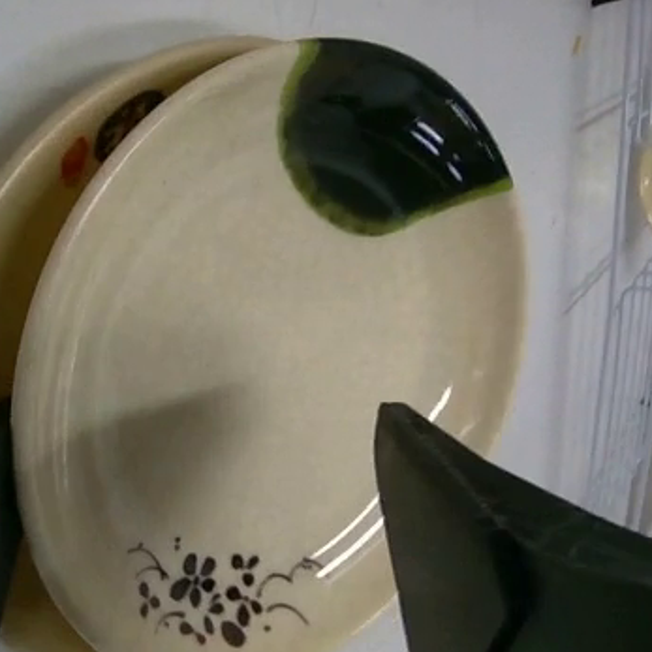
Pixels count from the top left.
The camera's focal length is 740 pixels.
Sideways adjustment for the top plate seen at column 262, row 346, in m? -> 0.013 m to the right
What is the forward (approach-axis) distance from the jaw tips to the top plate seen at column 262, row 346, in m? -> around 0.028 m
